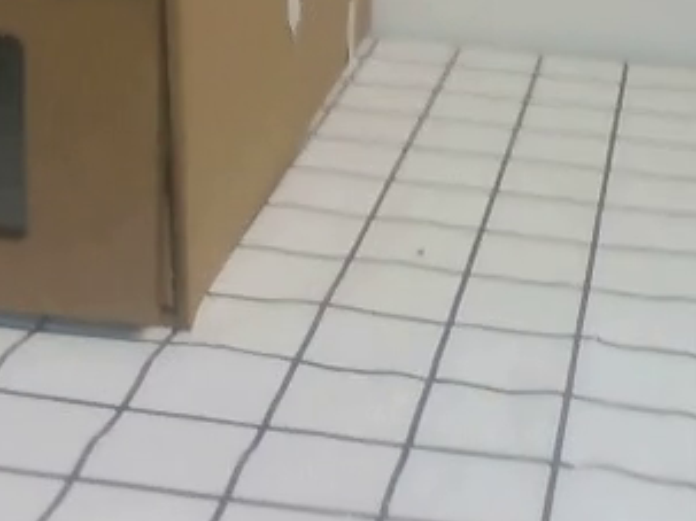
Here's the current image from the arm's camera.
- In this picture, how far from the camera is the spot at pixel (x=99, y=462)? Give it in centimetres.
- Estimated at 42.8 cm.
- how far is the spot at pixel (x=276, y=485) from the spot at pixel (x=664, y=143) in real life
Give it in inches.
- approx 12.1 in
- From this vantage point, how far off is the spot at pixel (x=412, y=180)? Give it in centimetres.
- Around 60.6 cm.
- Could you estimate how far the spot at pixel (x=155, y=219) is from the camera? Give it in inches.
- Maybe 18.5 in.
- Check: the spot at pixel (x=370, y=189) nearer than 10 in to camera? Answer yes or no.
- No.
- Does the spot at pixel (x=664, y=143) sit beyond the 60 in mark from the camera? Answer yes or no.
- No.
